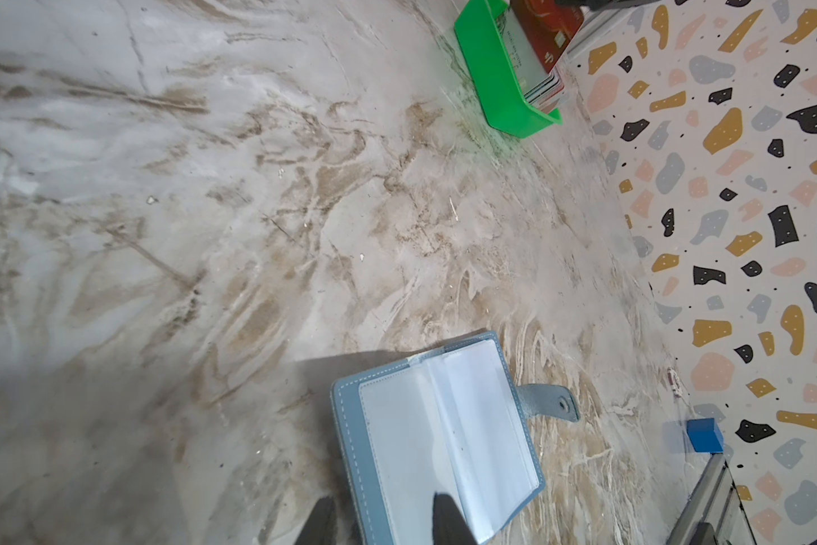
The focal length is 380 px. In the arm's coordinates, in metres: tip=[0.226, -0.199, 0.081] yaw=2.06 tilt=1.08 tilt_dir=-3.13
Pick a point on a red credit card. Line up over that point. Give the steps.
Red credit card: at (544, 13)
Going straight down, the gripper lands at: (263, 508)
Gap right in the image ≈ 0.185 m
Gap up in the image ≈ 0.383 m
Image right, in the arm's axes = (cos(yaw), sin(yaw)) = (cos(2.06), sin(2.06)) = (-0.470, 0.883)
Image up, in the arm's axes = (-sin(yaw), cos(yaw)) = (-0.883, -0.470)
Move = gap right × image right + gap up × image up = 0.185 × (-0.470, 0.883) + 0.383 × (-0.883, -0.470) = (-0.425, -0.017) m
New position = tip + move = (0.226, -0.199) + (-0.425, -0.017) = (-0.199, -0.216) m
Distance to move = √((-0.425)² + (-0.017)²) = 0.425 m
Already lined up (within 0.02 m)? 0.425 ≥ 0.02, so no
